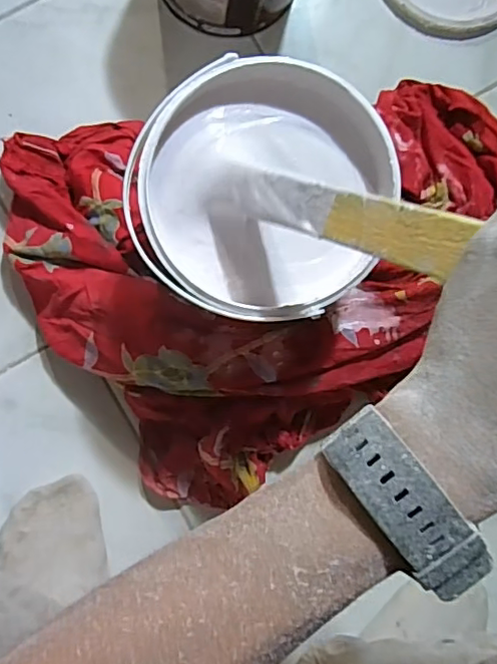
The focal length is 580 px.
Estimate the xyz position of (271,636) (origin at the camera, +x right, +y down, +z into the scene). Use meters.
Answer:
(0.007, 0.102, 0.211)

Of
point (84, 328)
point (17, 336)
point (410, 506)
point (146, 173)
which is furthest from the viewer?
point (17, 336)

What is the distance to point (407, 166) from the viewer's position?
501 millimetres

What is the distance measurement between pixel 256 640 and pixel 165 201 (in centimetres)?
28.3

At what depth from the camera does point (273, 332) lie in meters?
0.49

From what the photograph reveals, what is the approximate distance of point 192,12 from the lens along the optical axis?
1.744 feet

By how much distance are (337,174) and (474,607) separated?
447 mm

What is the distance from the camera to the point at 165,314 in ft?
1.53

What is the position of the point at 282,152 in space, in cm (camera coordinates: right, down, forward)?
(2.4, -13.0, 41.3)

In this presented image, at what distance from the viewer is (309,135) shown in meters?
0.42

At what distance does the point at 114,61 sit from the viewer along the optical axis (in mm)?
556

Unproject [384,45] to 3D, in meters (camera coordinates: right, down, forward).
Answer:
(0.142, -0.301, 0.592)

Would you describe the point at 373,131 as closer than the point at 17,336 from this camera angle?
Yes

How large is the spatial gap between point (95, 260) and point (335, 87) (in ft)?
0.78

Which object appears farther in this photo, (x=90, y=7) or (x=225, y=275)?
(x=90, y=7)

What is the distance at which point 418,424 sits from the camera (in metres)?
0.22

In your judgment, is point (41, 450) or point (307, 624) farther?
point (41, 450)

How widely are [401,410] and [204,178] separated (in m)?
0.25

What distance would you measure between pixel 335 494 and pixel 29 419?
419 millimetres

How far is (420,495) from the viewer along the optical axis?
0.670 ft

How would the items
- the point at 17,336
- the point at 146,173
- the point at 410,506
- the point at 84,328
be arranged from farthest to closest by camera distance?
1. the point at 17,336
2. the point at 84,328
3. the point at 146,173
4. the point at 410,506

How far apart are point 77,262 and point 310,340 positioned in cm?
21.0

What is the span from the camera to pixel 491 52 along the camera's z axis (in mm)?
609
